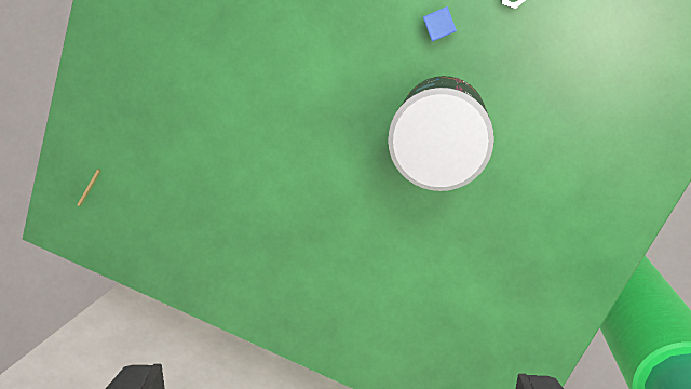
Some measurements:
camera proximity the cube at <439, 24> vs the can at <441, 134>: The can
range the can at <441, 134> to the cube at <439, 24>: 11.6 cm
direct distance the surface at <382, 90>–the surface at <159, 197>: 24.9 cm
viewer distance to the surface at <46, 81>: 131.4 cm
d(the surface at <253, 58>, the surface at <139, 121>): 13.2 cm
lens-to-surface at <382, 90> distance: 51.6 cm
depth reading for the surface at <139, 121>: 56.5 cm
